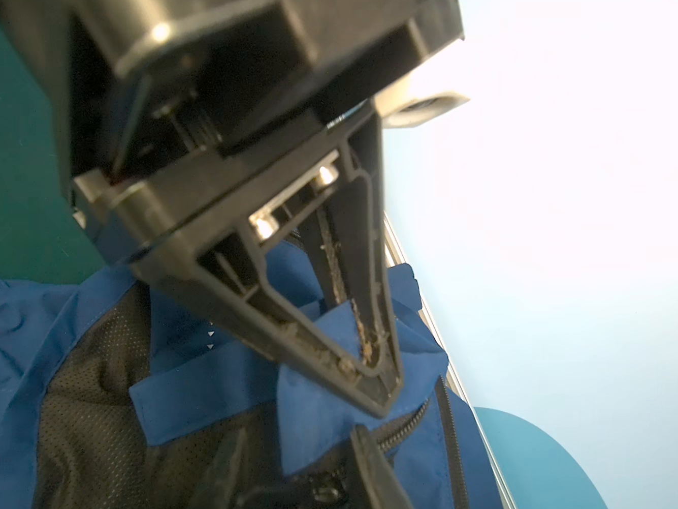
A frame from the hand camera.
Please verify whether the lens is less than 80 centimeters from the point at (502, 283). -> yes
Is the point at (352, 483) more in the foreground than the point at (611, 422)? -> yes
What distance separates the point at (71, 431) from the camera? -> approximately 16.4 centimeters
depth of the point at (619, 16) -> approximately 49.2 centimeters
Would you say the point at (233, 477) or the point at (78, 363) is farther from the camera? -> the point at (78, 363)
